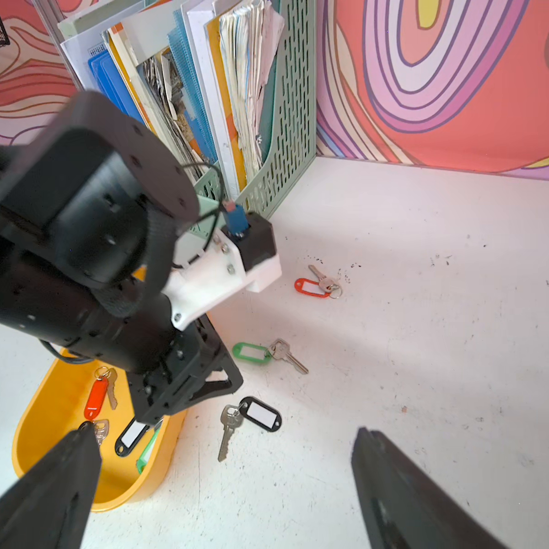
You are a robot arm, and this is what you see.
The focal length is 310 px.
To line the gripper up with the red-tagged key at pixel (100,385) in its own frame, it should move 17.0 cm to the left and 20.9 cm down.
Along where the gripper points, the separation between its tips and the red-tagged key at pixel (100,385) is 23.0 cm.
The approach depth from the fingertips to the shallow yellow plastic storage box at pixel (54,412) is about 18.8 cm.
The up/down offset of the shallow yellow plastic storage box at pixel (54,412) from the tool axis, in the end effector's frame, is 20.6 cm down.
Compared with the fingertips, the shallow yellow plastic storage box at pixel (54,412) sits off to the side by 20.6 cm to the left.
